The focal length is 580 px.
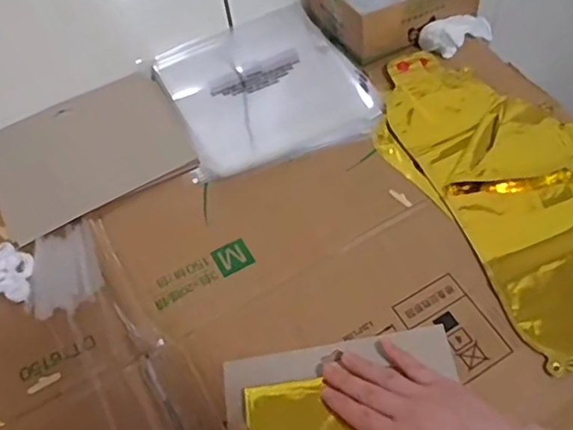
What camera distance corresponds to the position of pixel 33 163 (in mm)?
655

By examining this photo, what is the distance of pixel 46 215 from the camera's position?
60.8 centimetres

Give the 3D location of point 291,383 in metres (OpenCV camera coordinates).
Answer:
(0.005, 0.140, 0.484)

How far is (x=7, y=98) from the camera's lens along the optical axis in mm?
700

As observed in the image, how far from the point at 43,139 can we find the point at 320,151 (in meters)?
0.31

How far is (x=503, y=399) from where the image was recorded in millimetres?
468

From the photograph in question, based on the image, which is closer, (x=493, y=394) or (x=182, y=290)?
(x=493, y=394)

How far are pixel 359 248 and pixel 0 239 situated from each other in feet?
1.17

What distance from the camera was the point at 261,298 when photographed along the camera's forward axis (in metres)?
0.55

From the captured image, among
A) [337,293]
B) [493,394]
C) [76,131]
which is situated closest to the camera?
[493,394]

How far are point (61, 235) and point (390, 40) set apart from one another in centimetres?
42.8

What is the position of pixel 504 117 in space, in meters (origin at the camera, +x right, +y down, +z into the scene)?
(0.243, -0.108, 0.625)

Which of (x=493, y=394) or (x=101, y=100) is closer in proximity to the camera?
(x=493, y=394)

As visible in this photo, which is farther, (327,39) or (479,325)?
(327,39)

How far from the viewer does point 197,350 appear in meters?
0.52

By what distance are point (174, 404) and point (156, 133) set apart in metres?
0.31

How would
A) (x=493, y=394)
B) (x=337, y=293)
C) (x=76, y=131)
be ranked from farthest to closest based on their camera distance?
(x=76, y=131)
(x=337, y=293)
(x=493, y=394)

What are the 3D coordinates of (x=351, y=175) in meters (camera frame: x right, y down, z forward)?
(0.070, -0.042, 0.613)

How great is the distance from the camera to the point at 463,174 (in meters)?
0.58

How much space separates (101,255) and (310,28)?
39.8 cm

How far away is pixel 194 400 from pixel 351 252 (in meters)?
0.20

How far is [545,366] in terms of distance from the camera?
0.48m

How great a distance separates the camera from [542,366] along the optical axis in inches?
18.82
